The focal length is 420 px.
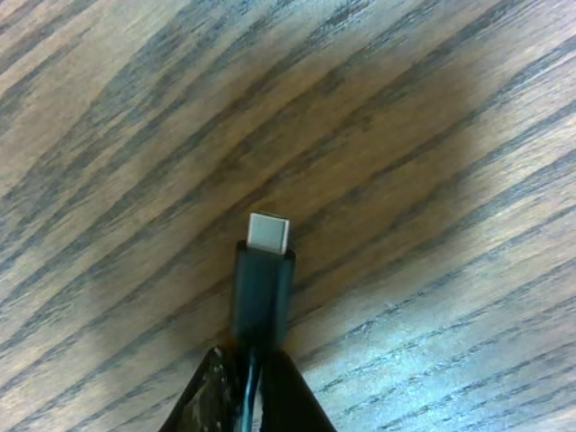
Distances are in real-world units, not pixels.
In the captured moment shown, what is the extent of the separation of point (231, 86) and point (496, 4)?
0.047 metres

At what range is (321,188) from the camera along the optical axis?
0.274ft

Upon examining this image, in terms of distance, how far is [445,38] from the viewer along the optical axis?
0.075 meters

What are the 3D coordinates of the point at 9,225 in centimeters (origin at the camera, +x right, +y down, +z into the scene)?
(-6.2, 0.2, 8.9)

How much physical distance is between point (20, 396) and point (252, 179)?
83mm

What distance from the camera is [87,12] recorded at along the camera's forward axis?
2.98 inches

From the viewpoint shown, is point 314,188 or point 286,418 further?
point 314,188

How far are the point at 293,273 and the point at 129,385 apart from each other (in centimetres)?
5.1

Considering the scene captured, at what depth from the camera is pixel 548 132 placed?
3.11 inches

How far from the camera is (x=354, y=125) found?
0.080 m

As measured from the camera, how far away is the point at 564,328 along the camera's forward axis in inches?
3.55

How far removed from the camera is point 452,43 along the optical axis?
75 millimetres

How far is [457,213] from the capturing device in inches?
3.30

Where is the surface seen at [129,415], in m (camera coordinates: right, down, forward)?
(-0.040, 0.050, 0.102)

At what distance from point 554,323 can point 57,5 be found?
4.59 inches

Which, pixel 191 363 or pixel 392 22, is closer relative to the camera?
pixel 392 22

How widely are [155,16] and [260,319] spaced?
63 millimetres

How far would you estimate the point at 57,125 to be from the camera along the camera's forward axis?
0.082 meters

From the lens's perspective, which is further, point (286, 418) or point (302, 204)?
point (302, 204)

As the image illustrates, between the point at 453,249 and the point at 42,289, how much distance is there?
0.296 feet

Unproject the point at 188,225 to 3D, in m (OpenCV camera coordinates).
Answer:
(-0.021, 0.002, 0.087)
